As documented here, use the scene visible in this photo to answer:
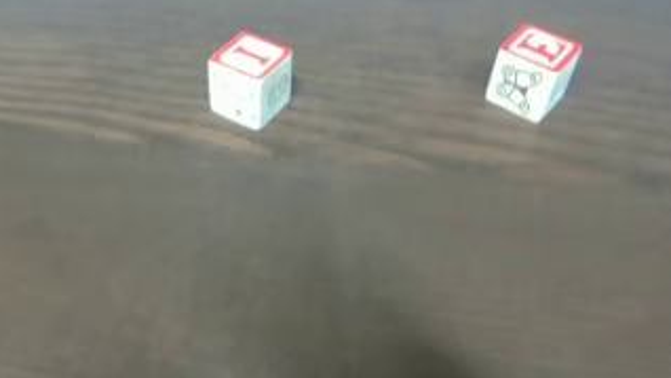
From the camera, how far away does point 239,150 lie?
0.32 meters

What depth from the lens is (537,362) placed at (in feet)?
0.84

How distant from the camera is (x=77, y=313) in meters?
0.25

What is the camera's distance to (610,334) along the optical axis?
26.9 centimetres

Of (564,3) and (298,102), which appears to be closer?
(298,102)

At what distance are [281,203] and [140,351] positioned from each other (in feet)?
0.29

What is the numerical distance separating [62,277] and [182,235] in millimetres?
52

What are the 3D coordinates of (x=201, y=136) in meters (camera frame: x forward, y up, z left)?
(0.323, 0.025, 0.065)

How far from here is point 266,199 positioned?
29.9 cm

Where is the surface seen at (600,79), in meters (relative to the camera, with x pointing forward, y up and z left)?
(0.377, 0.057, -0.135)

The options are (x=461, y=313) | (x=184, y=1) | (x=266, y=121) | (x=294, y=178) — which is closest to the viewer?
(x=461, y=313)

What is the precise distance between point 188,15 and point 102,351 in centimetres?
22.1

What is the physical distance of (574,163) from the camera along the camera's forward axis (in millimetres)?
331

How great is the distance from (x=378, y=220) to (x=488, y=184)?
0.06 meters

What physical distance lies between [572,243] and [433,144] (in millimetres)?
76

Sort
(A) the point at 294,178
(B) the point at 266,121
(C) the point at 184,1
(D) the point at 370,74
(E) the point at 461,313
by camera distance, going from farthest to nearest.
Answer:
(C) the point at 184,1, (D) the point at 370,74, (B) the point at 266,121, (A) the point at 294,178, (E) the point at 461,313

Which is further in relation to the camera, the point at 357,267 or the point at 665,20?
the point at 665,20

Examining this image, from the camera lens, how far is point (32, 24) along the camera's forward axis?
0.38m

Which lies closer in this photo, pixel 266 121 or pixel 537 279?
pixel 537 279

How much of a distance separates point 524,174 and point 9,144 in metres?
0.24

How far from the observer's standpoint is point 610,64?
38.7cm

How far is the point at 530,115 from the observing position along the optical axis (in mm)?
347

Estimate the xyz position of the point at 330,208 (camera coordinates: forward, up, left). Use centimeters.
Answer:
(29.9, -0.8, 0.3)
